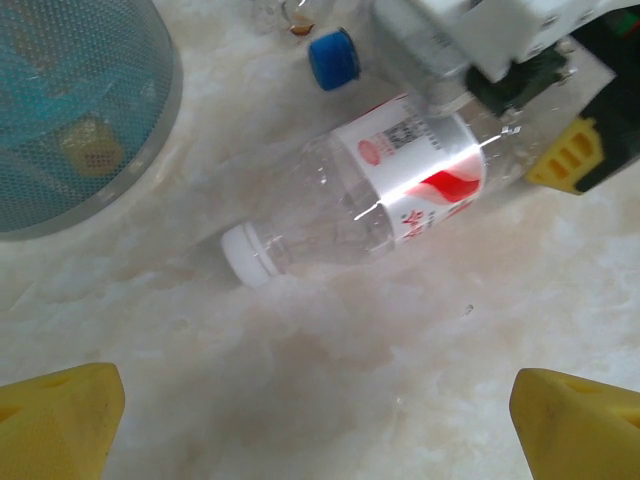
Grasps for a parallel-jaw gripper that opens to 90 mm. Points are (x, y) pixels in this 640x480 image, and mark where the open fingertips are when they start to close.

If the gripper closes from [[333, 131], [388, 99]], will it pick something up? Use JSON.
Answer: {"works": false, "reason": "misses"}

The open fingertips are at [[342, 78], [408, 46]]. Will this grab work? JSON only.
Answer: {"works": false, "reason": "finger_hits_object"}

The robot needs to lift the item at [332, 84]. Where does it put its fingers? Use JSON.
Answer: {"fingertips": [[303, 100], [370, 68]]}

